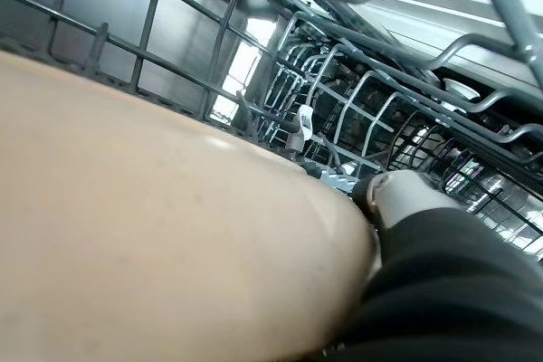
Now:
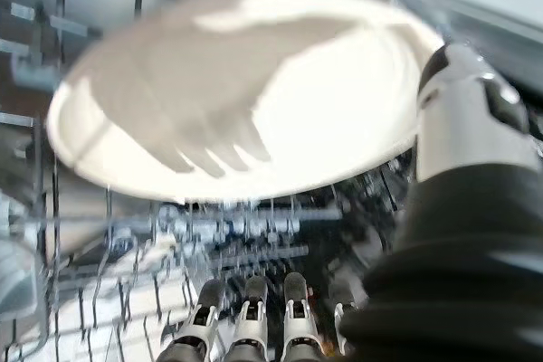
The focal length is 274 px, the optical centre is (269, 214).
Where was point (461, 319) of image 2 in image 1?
on the gripper
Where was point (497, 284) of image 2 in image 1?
on the gripper
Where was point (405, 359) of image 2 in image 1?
on the gripper
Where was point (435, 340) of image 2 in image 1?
on the gripper
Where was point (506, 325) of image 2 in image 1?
on the gripper
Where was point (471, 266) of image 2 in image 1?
on the gripper
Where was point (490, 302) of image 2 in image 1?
on the gripper
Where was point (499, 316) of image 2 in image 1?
on the gripper
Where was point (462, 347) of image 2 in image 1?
on the gripper
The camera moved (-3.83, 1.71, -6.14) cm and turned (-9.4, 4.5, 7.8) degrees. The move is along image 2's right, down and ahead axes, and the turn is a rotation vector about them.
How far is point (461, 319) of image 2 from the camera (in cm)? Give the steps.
Same point in image 1: it moves with the camera, so can't triangulate
Depth ≈ 4.5 cm
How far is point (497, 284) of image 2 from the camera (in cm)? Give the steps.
Same point in image 1: it moves with the camera, so can't triangulate
Depth ≈ 4.6 cm
